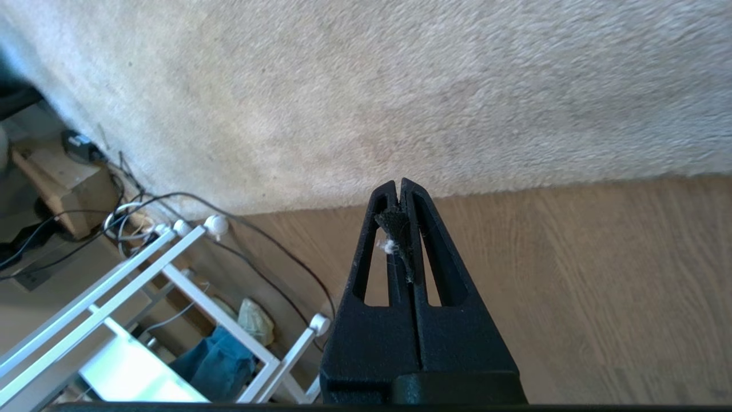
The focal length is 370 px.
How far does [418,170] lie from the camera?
429mm

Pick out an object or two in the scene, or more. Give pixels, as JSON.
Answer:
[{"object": "floor", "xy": [600, 275]}, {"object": "white rack", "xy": [171, 269]}]

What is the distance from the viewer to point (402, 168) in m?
0.440
